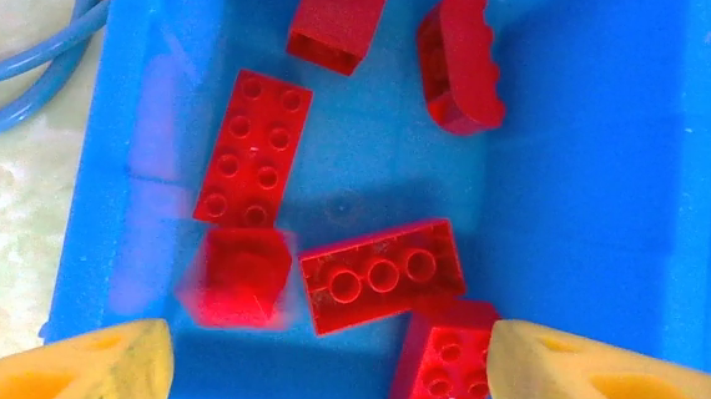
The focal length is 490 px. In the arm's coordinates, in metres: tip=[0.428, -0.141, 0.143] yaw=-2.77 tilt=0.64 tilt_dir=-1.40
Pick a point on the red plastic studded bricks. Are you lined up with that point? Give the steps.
Red plastic studded bricks: pixel (255, 149)
Going straight down, the gripper lands at: (294, 268)
Offset right in the image ~ -0.015 m
Offset up in the image ~ 0.046 m
Image right, in the arm's axes = (cos(yaw), sin(yaw)) = (cos(-2.77), sin(-2.77)) = (-0.932, -0.363)
Image up, in the arm's axes = (-sin(yaw), cos(yaw)) = (0.363, -0.932)
Move = offset right * image right + offset up * image up = -0.015 * (-0.932, -0.363) + 0.046 * (0.363, -0.932) = (0.031, -0.037) m
New position = tip + move = (0.428, -0.141) + (0.031, -0.037) = (0.459, -0.178) m
Length of the move = sqrt(0.031**2 + (-0.037)**2) = 0.048 m
Lined up (within 0.02 m)? 0.048 >= 0.02, so no
